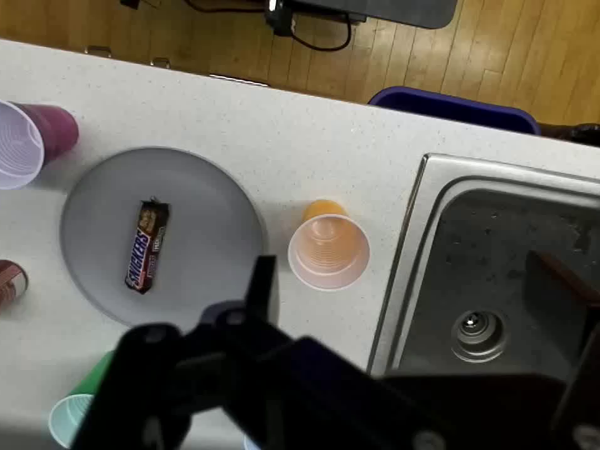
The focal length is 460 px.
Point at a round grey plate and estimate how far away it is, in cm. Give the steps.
Location: (212, 247)
Endpoints: (79, 286), (240, 188)
Size in pixels = sqrt((240 - 79)**2 + (286 - 188)**2) = 188 px
Actual size ~ 26.1 cm
Distance from the camera = focal length * actual size / size in pixels = 460 * 26.1 / 188 = 63.9 cm
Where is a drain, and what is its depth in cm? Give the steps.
Location: (479, 330)
Endpoints: (452, 336), (505, 336)
Size in pixels = 505 - 452 = 53 px
Actual size ~ 8.1 cm
Distance from the camera = focal length * actual size / size in pixels = 460 * 8.1 / 53 = 70.3 cm
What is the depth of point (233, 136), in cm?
57.2
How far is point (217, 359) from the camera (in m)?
0.105
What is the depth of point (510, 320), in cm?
67.6
